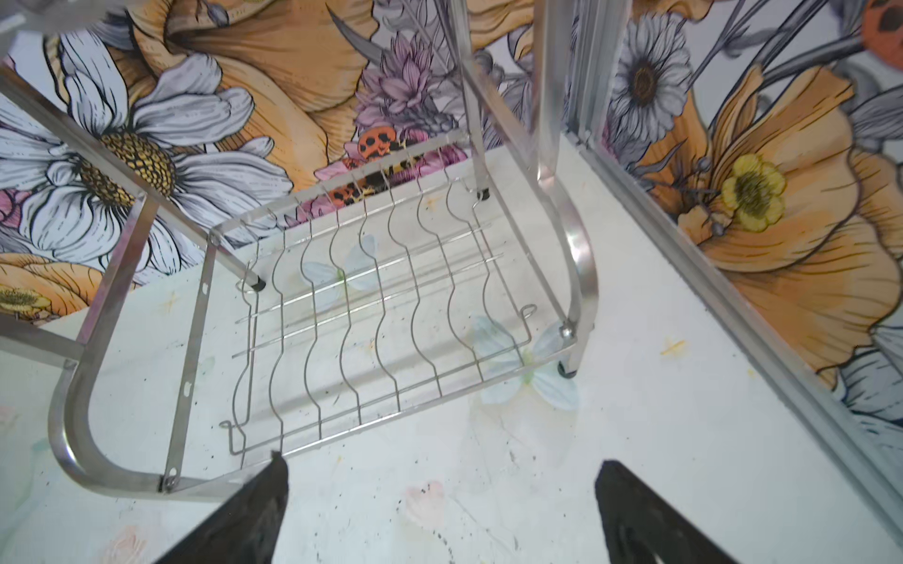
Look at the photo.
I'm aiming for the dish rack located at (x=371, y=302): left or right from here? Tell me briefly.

Left, I think.

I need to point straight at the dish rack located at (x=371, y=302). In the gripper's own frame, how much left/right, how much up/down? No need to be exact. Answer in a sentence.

Shift 88 mm left and 86 mm down.

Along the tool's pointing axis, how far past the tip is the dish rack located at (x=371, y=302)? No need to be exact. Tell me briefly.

Something like 267 mm.

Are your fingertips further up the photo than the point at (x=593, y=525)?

Yes.

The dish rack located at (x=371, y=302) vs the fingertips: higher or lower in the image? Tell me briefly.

The dish rack located at (x=371, y=302) is higher in the image.

